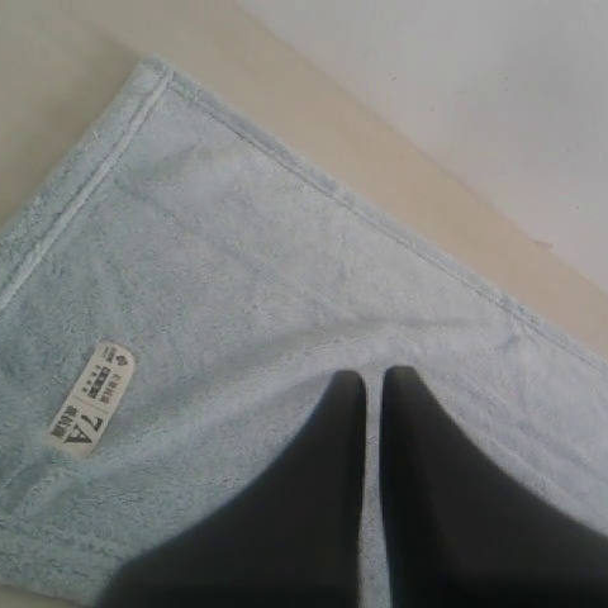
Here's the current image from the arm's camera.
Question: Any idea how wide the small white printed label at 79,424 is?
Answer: To grasp the small white printed label at 79,424, the gripper must open about 2.0 cm.

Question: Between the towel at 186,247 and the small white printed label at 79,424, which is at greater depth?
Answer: Of the towel at 186,247 and the small white printed label at 79,424, the one farther from the camera is the towel.

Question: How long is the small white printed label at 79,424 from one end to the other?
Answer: The span of the small white printed label at 79,424 along its longest direction is 5.8 cm.

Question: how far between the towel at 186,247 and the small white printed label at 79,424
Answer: The straight-line distance between the towel at 186,247 and the small white printed label at 79,424 is 13.3 cm.

